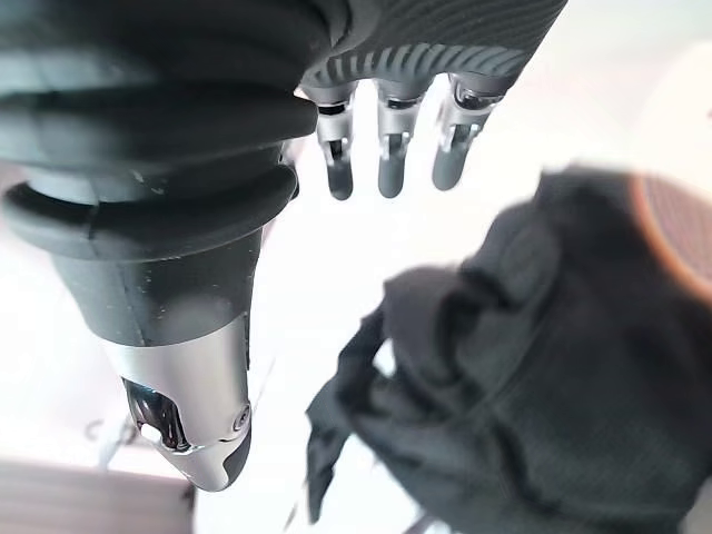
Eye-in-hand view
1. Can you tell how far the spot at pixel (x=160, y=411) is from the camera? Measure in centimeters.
8.2 centimeters
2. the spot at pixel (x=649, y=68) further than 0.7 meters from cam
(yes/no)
no
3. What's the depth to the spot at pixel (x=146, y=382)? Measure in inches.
3.0 inches
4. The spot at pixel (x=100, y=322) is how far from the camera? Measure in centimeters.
6.7 centimeters
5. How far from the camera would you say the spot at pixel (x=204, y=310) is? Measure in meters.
0.070 meters
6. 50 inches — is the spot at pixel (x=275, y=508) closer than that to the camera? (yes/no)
yes
